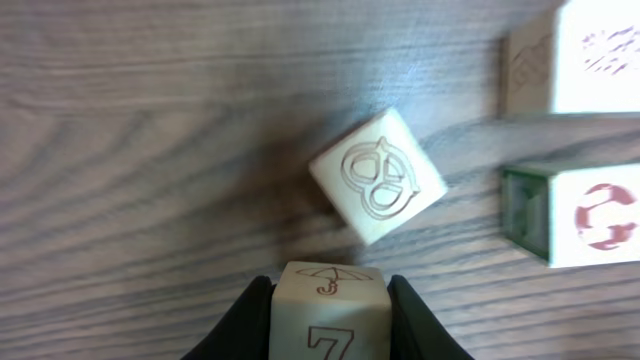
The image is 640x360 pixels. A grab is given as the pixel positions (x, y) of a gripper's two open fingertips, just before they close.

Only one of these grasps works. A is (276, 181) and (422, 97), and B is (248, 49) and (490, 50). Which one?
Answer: A

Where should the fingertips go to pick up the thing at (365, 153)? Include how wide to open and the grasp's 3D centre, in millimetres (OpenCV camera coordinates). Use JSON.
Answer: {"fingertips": [[307, 212], [429, 128]], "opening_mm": 53, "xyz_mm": [17, -3, 117]}

